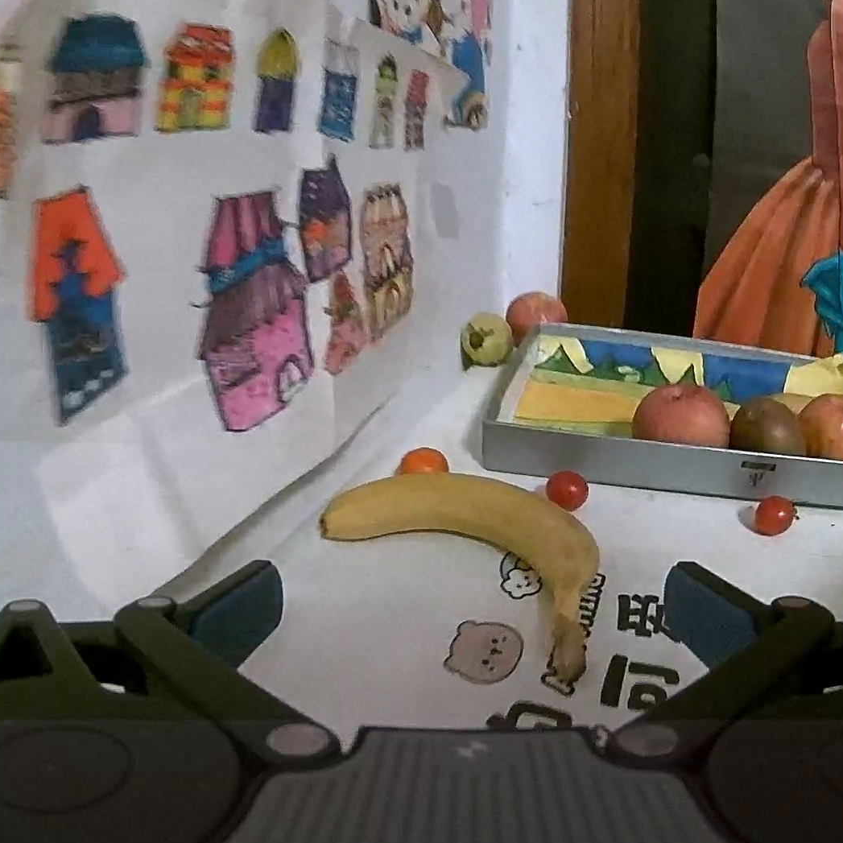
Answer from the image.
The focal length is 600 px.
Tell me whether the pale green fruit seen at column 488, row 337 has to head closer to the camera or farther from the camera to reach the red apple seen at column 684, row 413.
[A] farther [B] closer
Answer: B
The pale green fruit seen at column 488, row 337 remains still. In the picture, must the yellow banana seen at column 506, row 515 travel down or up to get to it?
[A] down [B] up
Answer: B
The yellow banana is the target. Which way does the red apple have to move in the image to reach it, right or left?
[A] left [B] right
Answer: A
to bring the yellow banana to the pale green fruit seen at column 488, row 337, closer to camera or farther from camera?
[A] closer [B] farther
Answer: B
